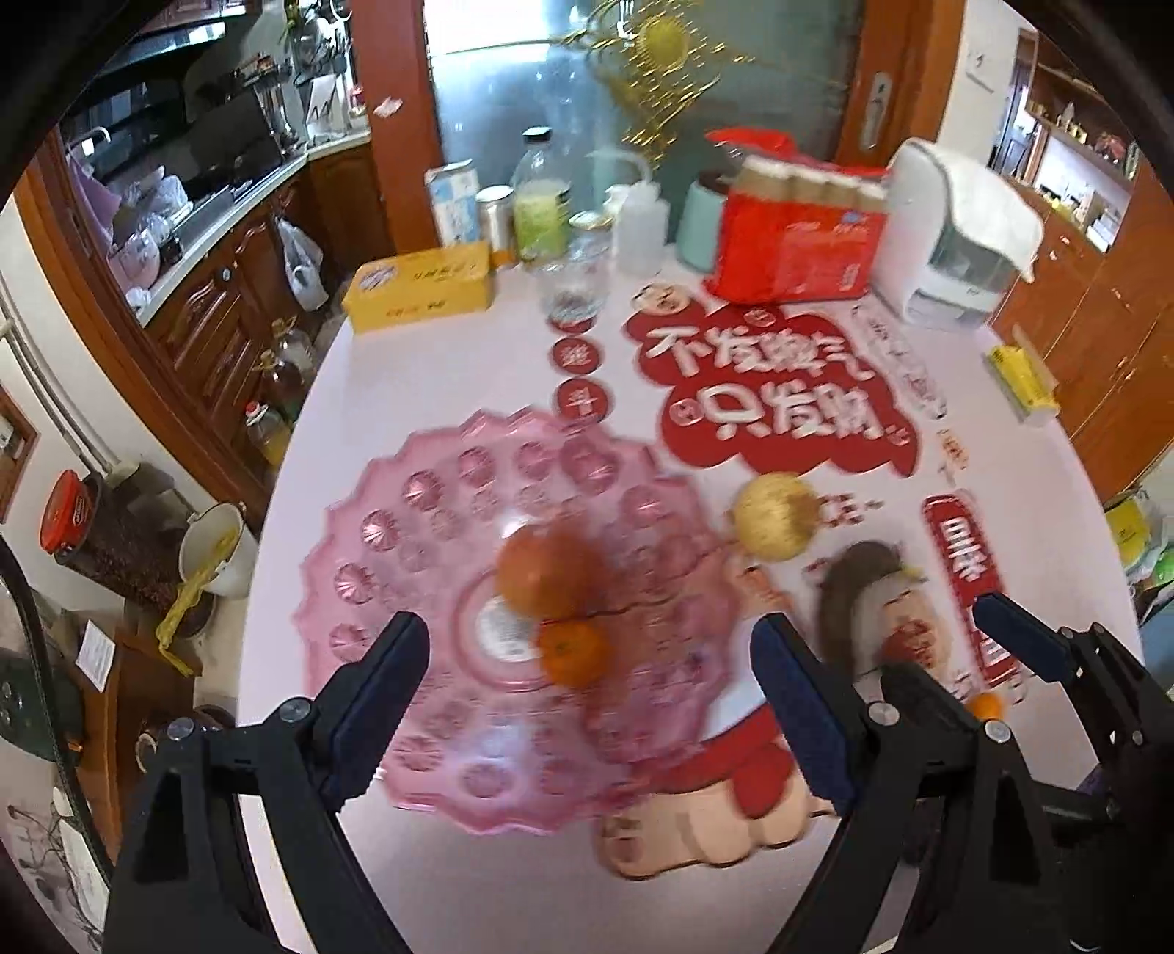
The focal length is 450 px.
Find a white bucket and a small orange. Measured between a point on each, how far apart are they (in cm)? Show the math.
White bucket: pixel (205, 528), depth ≈ 97.5 cm
Small orange: pixel (572, 647), depth ≈ 26.3 cm
Offset across the image ≈ 110.1 cm
Depth offset = 97.5 - 26.3 = 71.2 cm
Straight-line distance = √(offset across the image² + depth offset²) = √(110.1² + 71.2²) = 131.1 cm
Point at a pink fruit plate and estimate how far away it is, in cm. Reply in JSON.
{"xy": [491, 746], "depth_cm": 24.2}
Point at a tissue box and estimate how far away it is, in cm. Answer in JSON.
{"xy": [434, 282], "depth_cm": 46.7}
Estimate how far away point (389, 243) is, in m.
1.70
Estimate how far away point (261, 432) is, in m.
1.13
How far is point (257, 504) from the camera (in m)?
1.09
